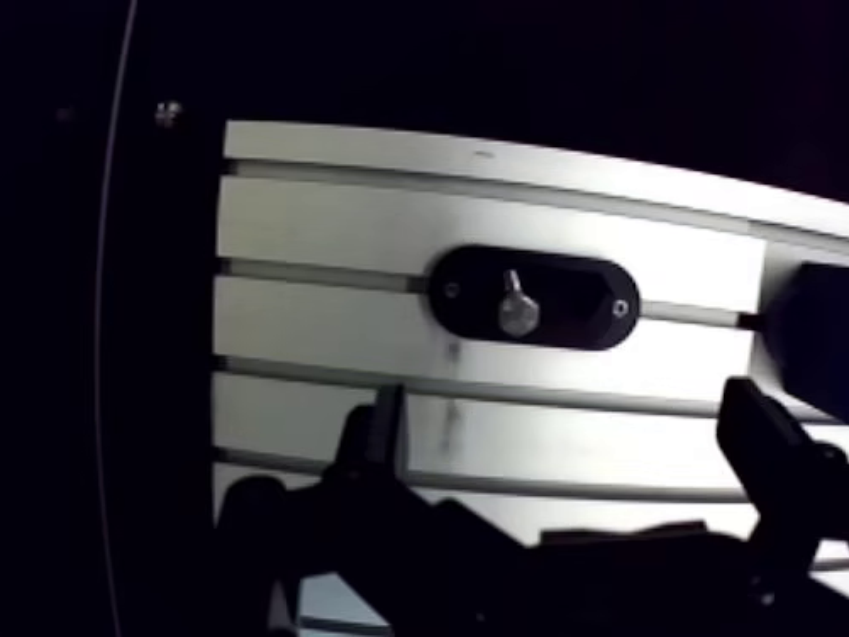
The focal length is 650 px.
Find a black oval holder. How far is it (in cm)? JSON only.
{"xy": [577, 305], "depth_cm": 30.7}
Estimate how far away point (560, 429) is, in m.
0.328
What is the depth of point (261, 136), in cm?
30.4
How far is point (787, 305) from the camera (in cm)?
31.1
